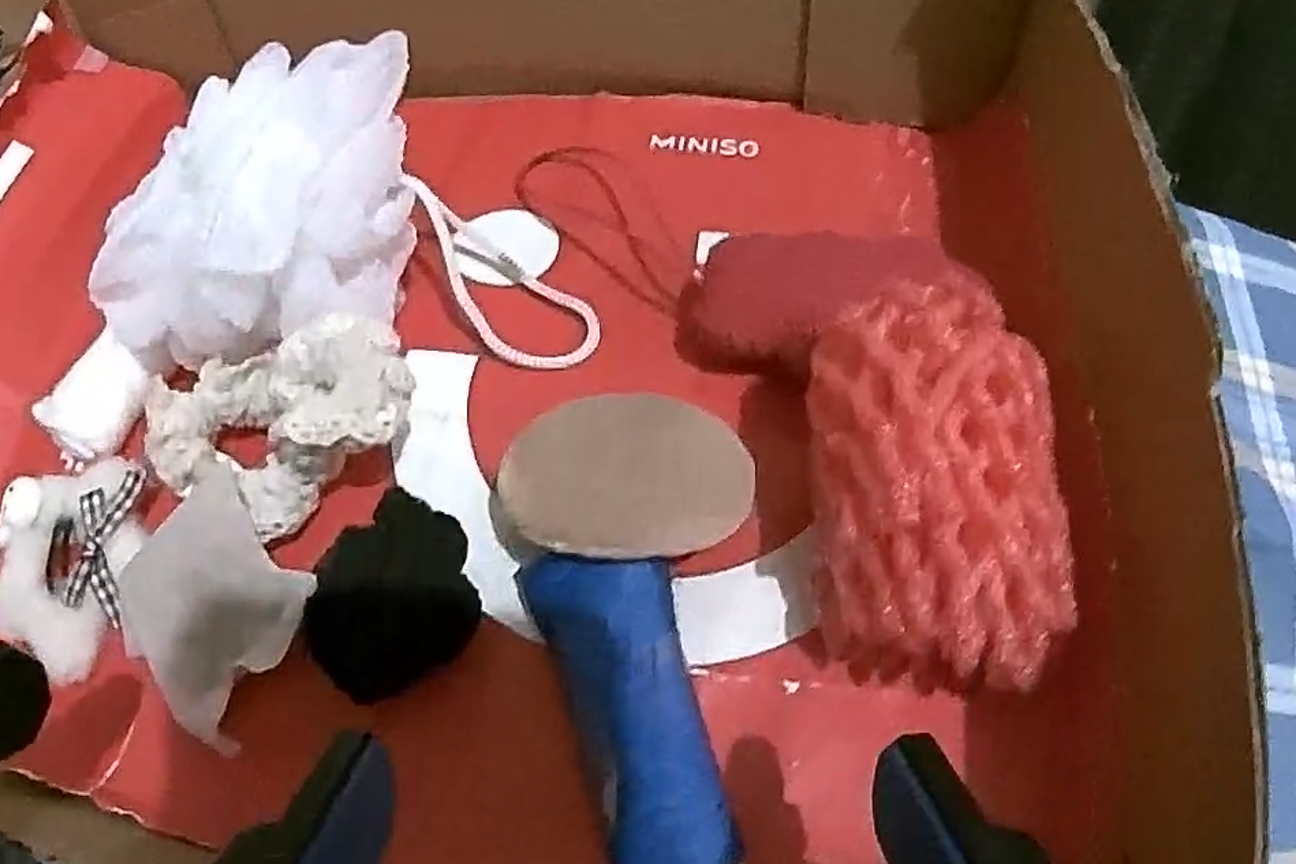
Q1. Once the image is turned upside down by a half-turn rotation, is the black scrunchie on the right or left of the tan disc?
A1. Right.

Q2. Keeping the blue roll visible while masking the black scrunchie, from which side of the image should a card slide in: right or left?
A2. Left.

